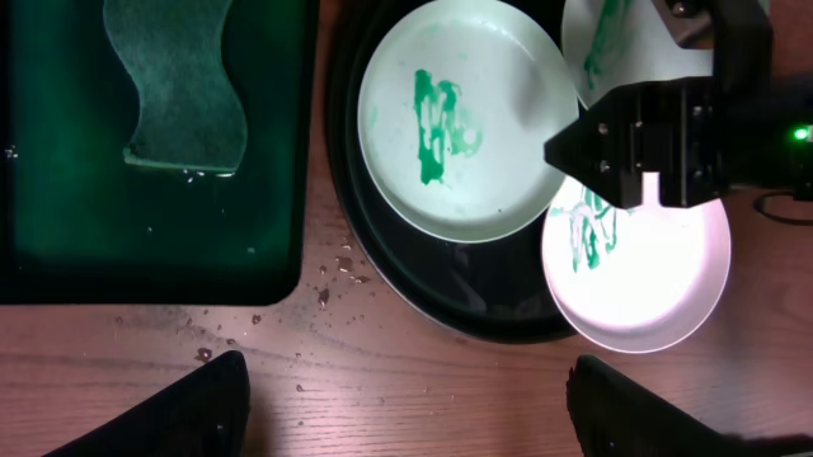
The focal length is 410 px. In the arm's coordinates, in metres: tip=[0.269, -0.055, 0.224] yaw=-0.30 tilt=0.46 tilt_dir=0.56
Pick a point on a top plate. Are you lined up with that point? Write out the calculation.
Top plate: pixel (466, 100)
Where the gripper would land: (316, 240)
Offset right in the picture ~ 0.117 m
Offset up in the picture ~ 0.108 m
Picture right, in the arm's axes = (cos(yaw), sin(yaw)) = (cos(-0.30), sin(-0.30)) = (0.955, -0.296)
Picture up, in the arm's axes = (-sin(yaw), cos(yaw)) = (0.296, 0.955)
Move = offset right * picture right + offset up * picture up = 0.117 * (0.955, -0.296) + 0.108 * (0.296, 0.955) = (0.144, 0.069) m
New position = tip + move = (0.269, -0.055) + (0.144, 0.069) = (0.413, 0.014) m
Distance to move = sqrt(0.144**2 + 0.069**2) = 0.160 m
Lined up (within 0.02 m)? 0.160 >= 0.02, so no
